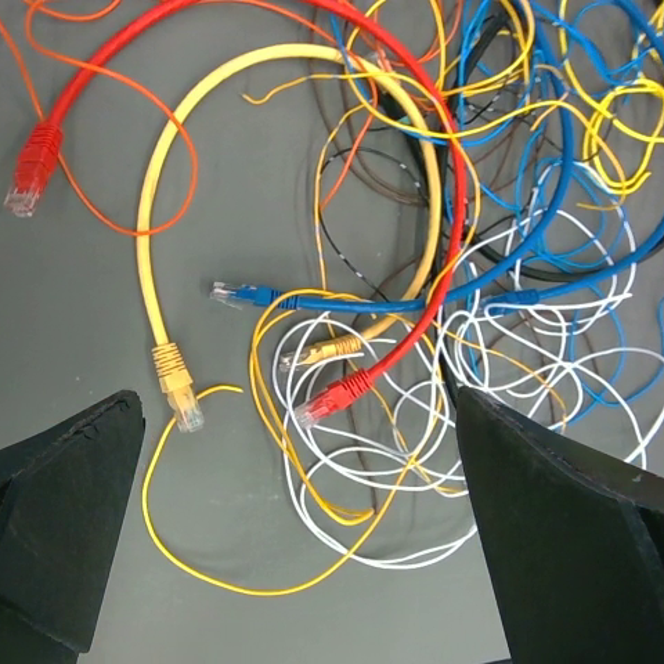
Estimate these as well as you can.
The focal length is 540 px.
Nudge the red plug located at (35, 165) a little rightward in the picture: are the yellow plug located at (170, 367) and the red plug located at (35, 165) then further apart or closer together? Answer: Closer together.
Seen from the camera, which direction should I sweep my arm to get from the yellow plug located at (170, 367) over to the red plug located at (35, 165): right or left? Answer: Left.
